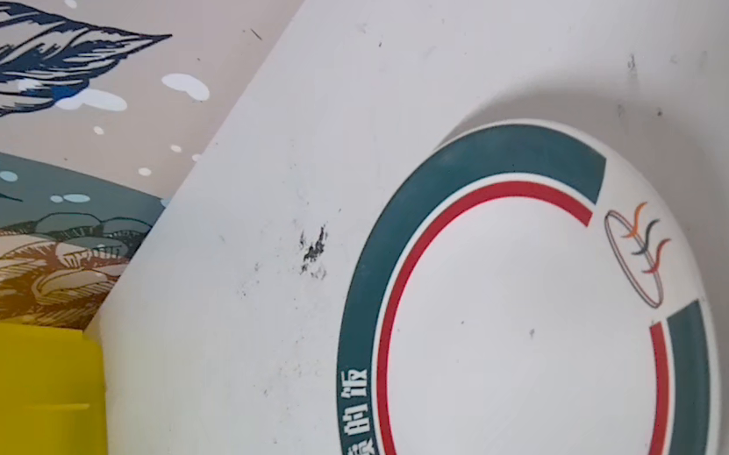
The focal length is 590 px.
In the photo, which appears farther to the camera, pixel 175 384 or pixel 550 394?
pixel 175 384

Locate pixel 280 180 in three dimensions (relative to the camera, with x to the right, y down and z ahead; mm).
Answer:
(-44, -24, 389)

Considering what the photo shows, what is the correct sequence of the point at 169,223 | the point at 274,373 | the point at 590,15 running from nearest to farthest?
the point at 590,15, the point at 274,373, the point at 169,223

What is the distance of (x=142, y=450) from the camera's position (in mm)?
500

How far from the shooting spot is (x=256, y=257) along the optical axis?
0.400m

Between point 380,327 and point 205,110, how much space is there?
0.860ft

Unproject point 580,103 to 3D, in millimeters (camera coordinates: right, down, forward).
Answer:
(80, -44, 215)

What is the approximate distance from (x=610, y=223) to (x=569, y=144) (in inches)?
1.15

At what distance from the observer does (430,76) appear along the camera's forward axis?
11.40 inches

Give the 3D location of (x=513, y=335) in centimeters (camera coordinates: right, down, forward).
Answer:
(5.7, 3.9, 22.1)

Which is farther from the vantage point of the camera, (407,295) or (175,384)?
(175,384)

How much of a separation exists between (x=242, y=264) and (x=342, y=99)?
12.6 centimetres

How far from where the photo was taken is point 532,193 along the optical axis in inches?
8.45

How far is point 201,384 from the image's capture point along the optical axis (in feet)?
1.433

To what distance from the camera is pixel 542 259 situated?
0.706ft

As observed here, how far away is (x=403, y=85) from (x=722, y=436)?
0.214 metres

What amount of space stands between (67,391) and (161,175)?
0.623ft

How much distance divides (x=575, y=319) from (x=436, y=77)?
13.3cm

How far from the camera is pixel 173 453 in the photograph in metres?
0.456

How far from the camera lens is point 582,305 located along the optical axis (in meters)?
0.197

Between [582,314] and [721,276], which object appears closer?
[721,276]

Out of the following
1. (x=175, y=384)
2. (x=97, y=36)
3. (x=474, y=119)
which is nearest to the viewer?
(x=474, y=119)

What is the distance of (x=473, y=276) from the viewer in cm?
24.3
